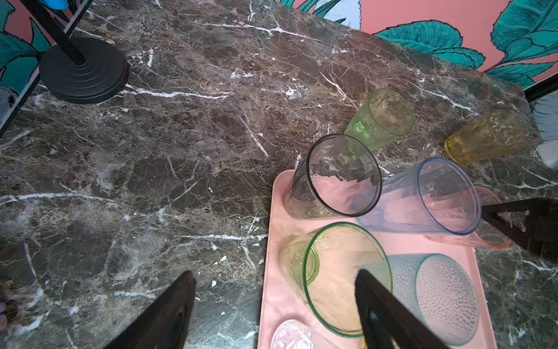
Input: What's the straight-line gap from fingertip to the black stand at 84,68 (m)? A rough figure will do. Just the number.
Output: 0.41
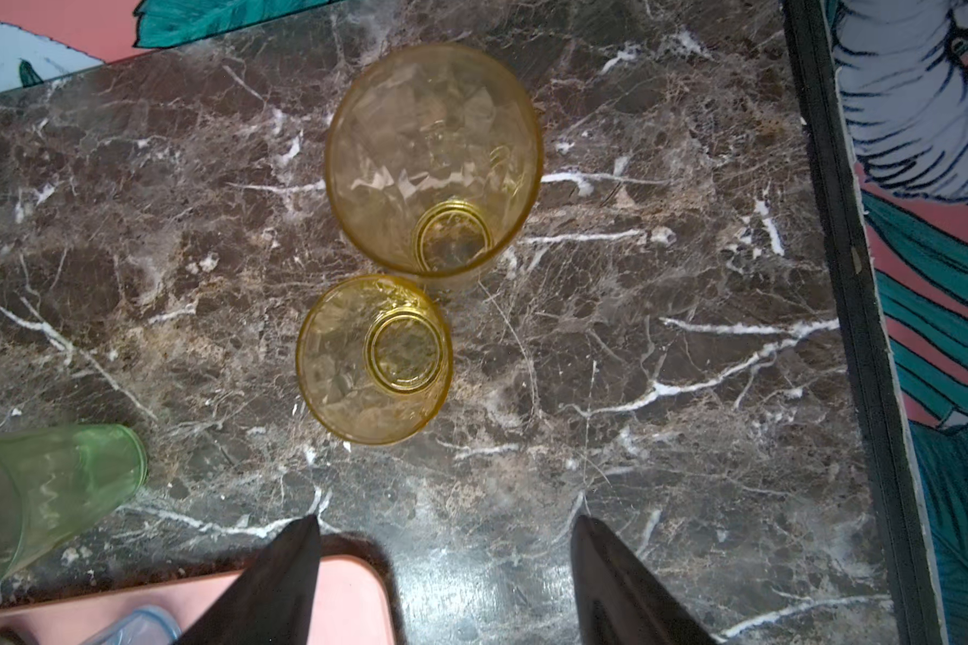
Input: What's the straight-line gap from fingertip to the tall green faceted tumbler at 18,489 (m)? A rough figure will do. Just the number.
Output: 0.27
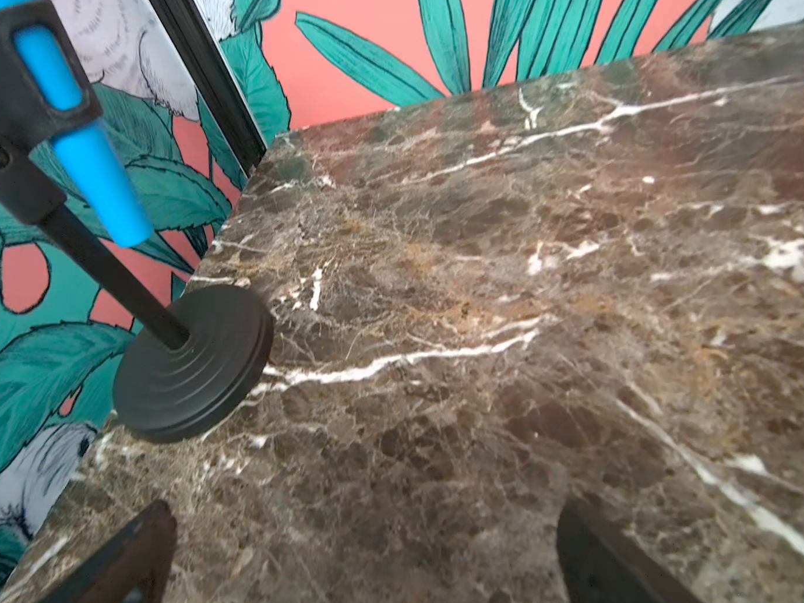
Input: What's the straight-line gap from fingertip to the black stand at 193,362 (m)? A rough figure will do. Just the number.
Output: 0.19
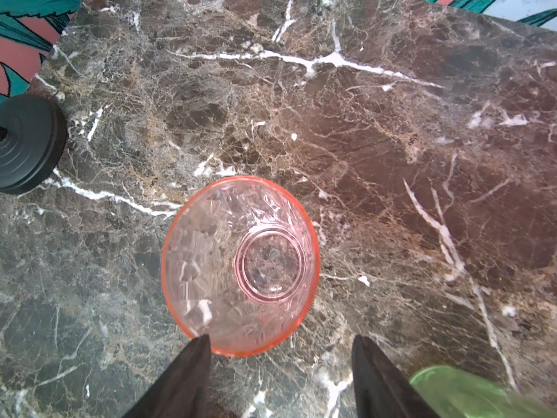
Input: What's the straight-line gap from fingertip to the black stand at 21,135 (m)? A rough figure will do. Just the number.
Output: 0.36
